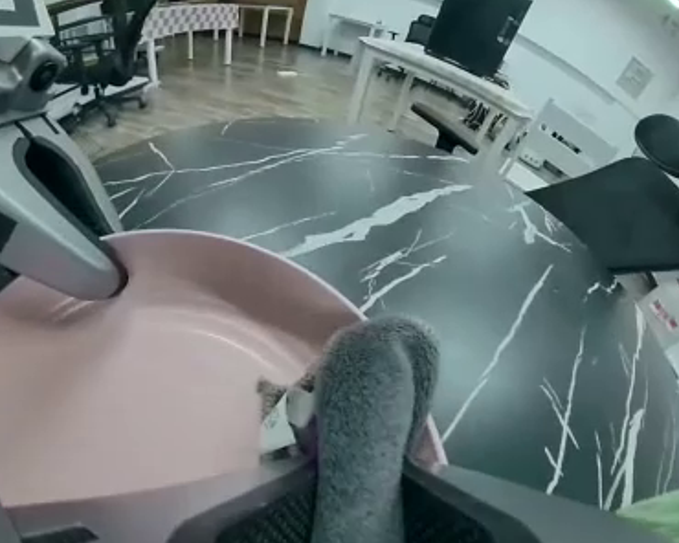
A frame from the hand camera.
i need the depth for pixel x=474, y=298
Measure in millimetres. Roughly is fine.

199

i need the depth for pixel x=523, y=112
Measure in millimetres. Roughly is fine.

1017

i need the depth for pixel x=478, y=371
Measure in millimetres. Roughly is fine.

156

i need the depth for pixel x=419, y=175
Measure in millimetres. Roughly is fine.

311

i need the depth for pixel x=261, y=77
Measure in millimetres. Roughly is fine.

3057

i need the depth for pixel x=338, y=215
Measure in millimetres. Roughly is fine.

228

